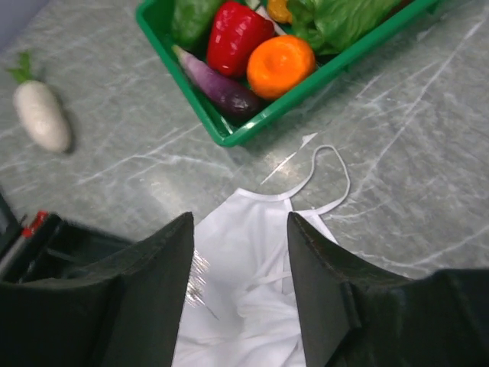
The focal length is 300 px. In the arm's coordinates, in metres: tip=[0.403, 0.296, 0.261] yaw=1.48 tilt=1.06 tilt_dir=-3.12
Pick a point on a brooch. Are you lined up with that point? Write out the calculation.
Brooch: at (196, 281)
Going straight down, the gripper lands at: (286, 229)
Gap right in the image ≈ -0.119 m
Gap up in the image ≈ -0.069 m
Image right, in the arm's axes = (cos(yaw), sin(yaw)) = (cos(1.48), sin(1.48)) = (0.091, 0.996)
Image up, in the arm's axes = (-sin(yaw), cos(yaw)) = (-0.996, 0.091)
Move = gap right × image right + gap up × image up = -0.119 × (0.091, 0.996) + (-0.069) × (-0.996, 0.091) = (0.058, -0.125) m
Target = tip + move = (0.403, 0.296) + (0.058, -0.125) = (0.461, 0.171) m
Distance to move = √(0.058² + (-0.125)²) = 0.138 m
Lined up (within 0.02 m)? 0.138 ≥ 0.02, so no
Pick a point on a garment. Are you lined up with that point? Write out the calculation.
Garment: at (253, 253)
Going straight down, the gripper lands at: (286, 229)
Gap right in the image ≈ -0.042 m
Gap up in the image ≈ -0.031 m
Image right, in the arm's axes = (cos(yaw), sin(yaw)) = (cos(1.48), sin(1.48)) = (0.091, 0.996)
Image up, in the arm's axes = (-sin(yaw), cos(yaw)) = (-0.996, 0.091)
Move = gap right × image right + gap up × image up = -0.042 × (0.091, 0.996) + (-0.031) × (-0.996, 0.091) = (0.027, -0.045) m
Target = tip + move = (0.403, 0.296) + (0.027, -0.045) = (0.430, 0.251) m
Distance to move = √(0.027² + (-0.045)²) = 0.052 m
Lined up (within 0.02 m)? 0.052 ≥ 0.02, so no
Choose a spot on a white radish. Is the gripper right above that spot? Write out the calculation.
White radish: at (42, 115)
Going straight down, the gripper lands at: (286, 229)
Gap right in the image ≈ -0.354 m
Gap up in the image ≈ 0.166 m
Image right, in the arm's axes = (cos(yaw), sin(yaw)) = (cos(1.48), sin(1.48)) = (0.091, 0.996)
Image up, in the arm's axes = (-sin(yaw), cos(yaw)) = (-0.996, 0.091)
Move = gap right × image right + gap up × image up = -0.354 × (0.091, 0.996) + 0.166 × (-0.996, 0.091) = (-0.198, -0.337) m
Target = tip + move = (0.403, 0.296) + (-0.198, -0.337) = (0.205, -0.041) m
Distance to move = √((-0.198)² + (-0.337)²) = 0.391 m
Lined up (within 0.02 m)? 0.391 ≥ 0.02, so no
